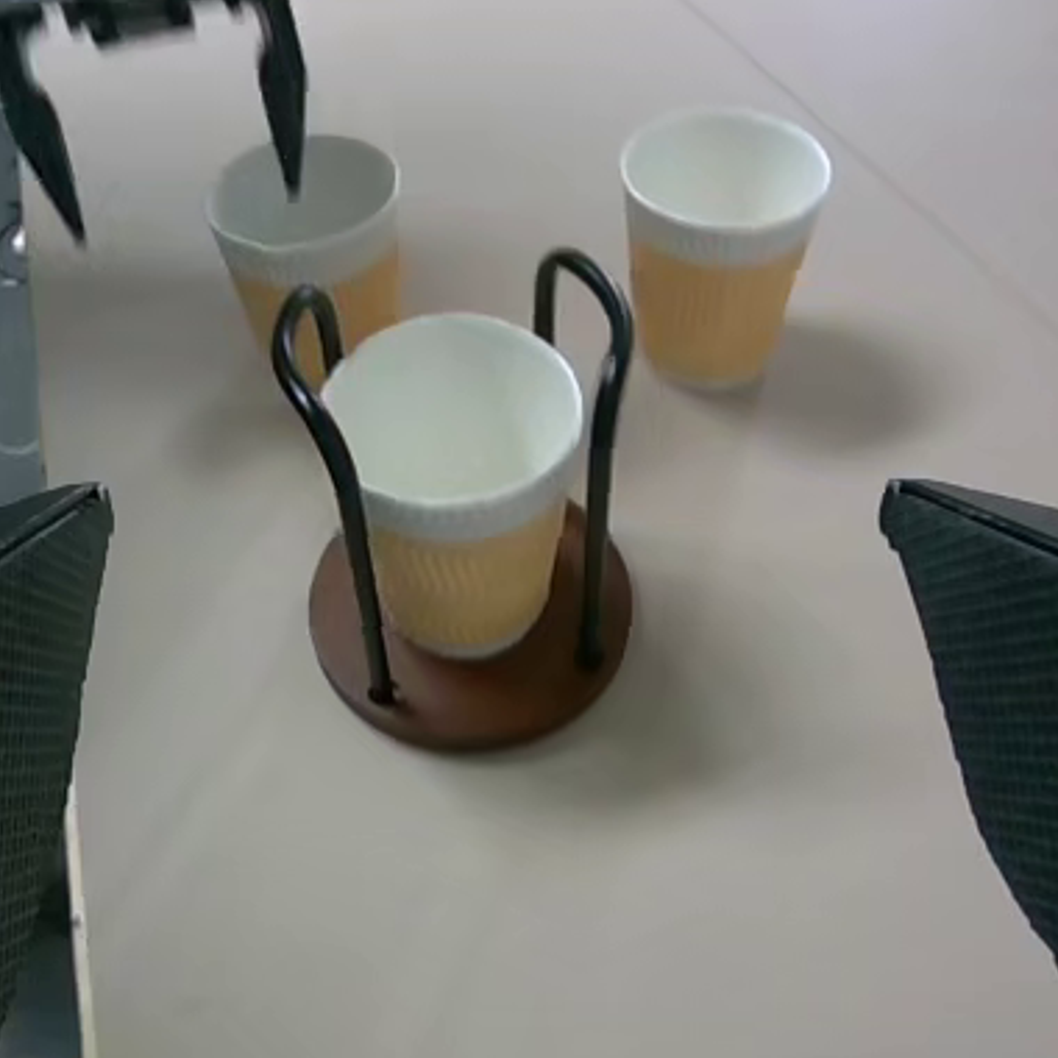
For the holder located at (510, 697), the stationary target, which direction must the cup be moved horizontally in the image?
(1) right
(2) left
Answer:
2
Compared with 100mm, is the cup narrower?
(1) Yes
(2) No
Answer:
1
